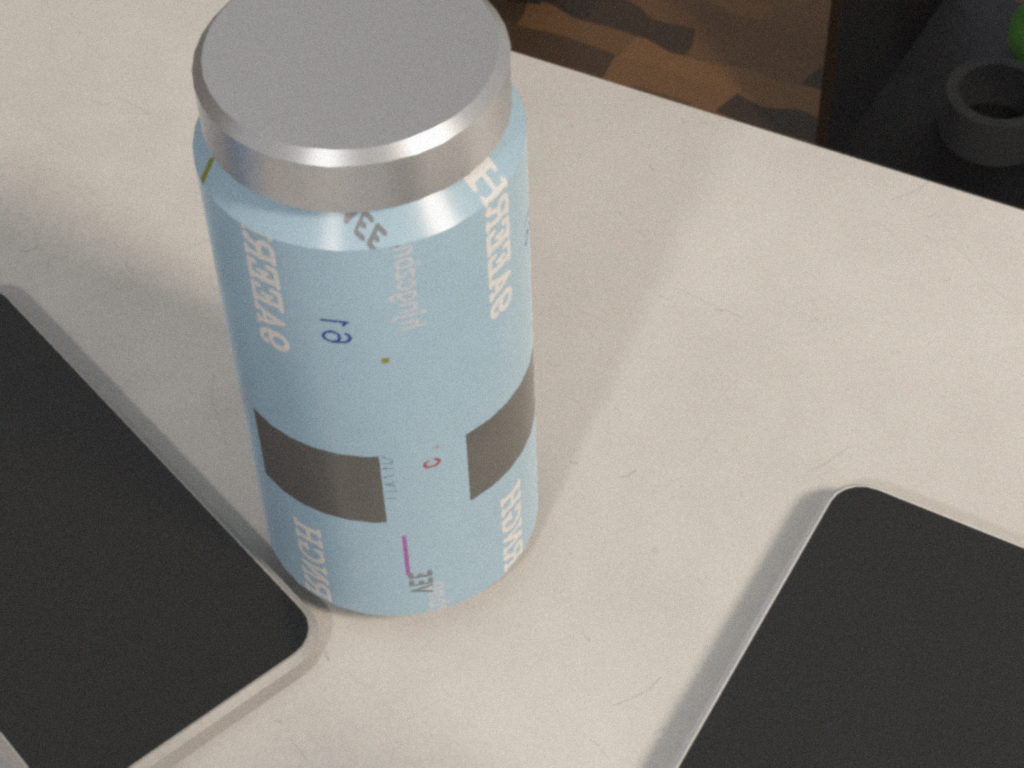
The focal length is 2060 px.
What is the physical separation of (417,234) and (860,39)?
1526mm

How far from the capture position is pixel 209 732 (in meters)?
0.435

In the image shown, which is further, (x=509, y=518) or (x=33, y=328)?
(x=33, y=328)

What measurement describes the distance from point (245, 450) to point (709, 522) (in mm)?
111

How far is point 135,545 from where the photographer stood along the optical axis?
18.21 inches

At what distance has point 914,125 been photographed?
6.340 feet

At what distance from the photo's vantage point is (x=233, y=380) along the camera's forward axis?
50.5 cm

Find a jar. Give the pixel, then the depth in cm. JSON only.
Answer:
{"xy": [375, 288], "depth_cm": 37.2}

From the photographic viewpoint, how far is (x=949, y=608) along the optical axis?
445mm

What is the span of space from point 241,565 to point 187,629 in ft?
0.065

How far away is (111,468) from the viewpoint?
0.477 metres

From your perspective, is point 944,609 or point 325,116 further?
point 944,609

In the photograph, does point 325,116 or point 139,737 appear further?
point 139,737

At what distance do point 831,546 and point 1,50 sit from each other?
0.285 meters

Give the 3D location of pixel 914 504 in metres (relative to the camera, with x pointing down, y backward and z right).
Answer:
(0.027, -0.464, 0.091)

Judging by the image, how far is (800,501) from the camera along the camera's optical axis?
47.6 cm

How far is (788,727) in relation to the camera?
1.402 feet

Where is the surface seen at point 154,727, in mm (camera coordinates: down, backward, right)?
(72, -432, -75)
